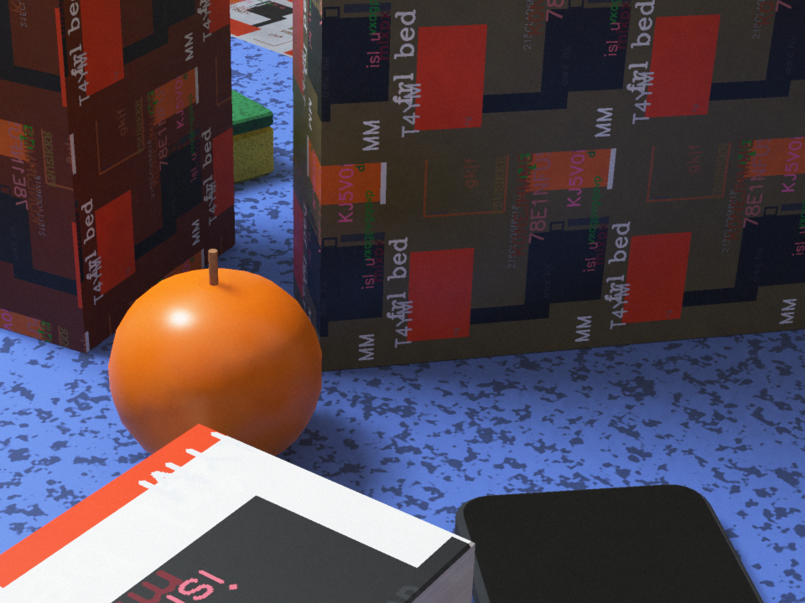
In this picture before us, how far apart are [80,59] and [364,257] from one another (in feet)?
0.340

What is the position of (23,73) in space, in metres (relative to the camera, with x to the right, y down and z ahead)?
(-0.113, -0.068, 0.462)

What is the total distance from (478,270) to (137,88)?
12.2 centimetres

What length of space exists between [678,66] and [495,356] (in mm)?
110

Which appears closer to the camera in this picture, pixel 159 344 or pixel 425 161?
pixel 159 344

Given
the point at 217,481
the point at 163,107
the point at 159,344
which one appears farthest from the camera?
the point at 163,107

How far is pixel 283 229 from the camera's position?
587mm

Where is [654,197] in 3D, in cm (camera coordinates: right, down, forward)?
(8.0, -3.3, 49.1)

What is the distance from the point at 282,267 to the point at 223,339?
0.147 m

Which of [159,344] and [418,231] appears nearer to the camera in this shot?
[159,344]

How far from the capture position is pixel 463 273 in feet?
1.604

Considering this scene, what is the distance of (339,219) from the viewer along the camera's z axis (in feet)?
1.543

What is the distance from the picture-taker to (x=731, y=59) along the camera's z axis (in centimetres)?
47.4

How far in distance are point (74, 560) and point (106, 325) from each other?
168 millimetres

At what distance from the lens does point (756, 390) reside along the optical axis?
1.620 ft

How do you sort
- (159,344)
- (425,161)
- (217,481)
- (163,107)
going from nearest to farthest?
1. (217,481)
2. (159,344)
3. (425,161)
4. (163,107)

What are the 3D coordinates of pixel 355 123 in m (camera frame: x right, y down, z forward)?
(-0.014, -0.052, 0.457)

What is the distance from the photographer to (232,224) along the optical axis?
1.860 feet

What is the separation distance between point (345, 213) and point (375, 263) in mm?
20

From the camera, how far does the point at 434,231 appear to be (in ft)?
1.573

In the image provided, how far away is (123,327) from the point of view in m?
0.428

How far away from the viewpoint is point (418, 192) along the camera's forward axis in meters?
0.472
